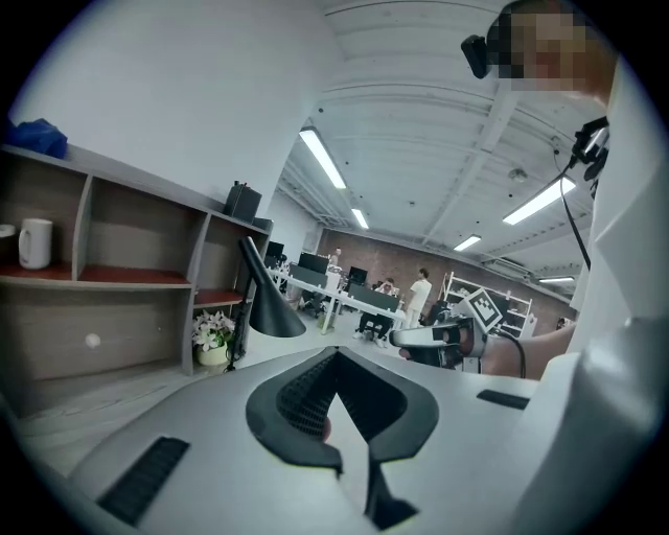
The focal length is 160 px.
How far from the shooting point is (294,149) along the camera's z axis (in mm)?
2285

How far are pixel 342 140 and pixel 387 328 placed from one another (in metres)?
3.242

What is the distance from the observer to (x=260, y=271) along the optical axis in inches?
16.07

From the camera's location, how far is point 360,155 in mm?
2126

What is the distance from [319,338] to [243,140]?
8.849 feet

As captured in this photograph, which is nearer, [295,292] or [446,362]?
[446,362]

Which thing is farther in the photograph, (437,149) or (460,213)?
(460,213)

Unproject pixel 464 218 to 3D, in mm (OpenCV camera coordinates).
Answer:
(2602, -979, 2526)

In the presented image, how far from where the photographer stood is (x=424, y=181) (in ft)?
7.041

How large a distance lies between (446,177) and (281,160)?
2369mm

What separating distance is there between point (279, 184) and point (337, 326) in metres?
3.614

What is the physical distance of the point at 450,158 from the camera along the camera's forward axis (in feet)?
4.882

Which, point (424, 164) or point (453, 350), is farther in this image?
point (424, 164)

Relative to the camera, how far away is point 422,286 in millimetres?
3221

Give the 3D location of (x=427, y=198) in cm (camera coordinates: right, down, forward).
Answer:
(174.7, -130.9, 254.9)

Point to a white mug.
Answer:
(33, 243)

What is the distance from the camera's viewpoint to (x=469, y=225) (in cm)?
262.8

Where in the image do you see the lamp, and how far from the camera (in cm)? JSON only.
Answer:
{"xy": [269, 306], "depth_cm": 37.7}

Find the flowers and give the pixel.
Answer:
[211, 333]

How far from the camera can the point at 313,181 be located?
3.275m
